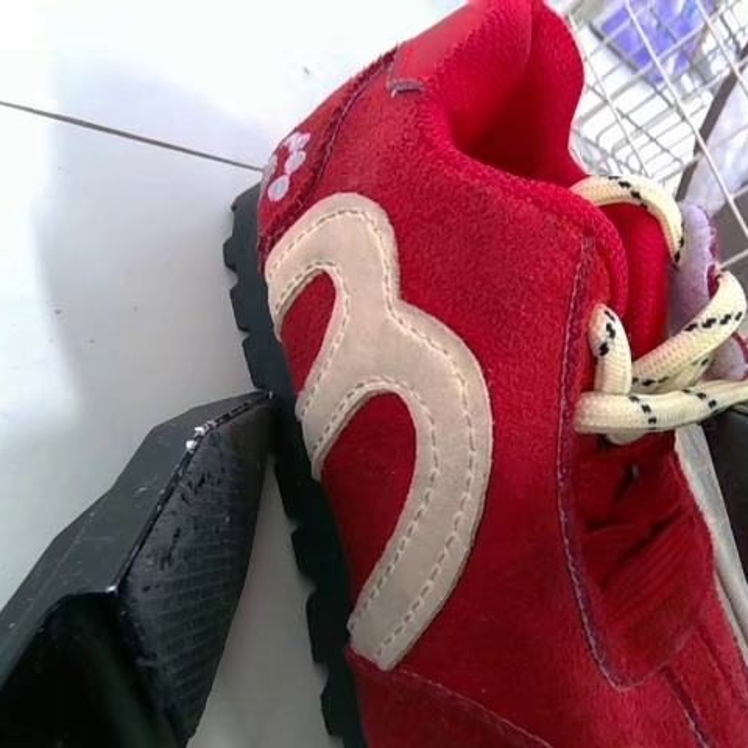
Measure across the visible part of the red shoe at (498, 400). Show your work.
Physical span: about 6.8 cm
Opposite edges: (304, 443), (744, 346)
Span in pixels = sqrt((744 - 304)^2 + (443 - 346)^2) = 451 px
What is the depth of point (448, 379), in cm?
8.0
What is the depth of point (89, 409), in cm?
9.3
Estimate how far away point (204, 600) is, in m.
0.072
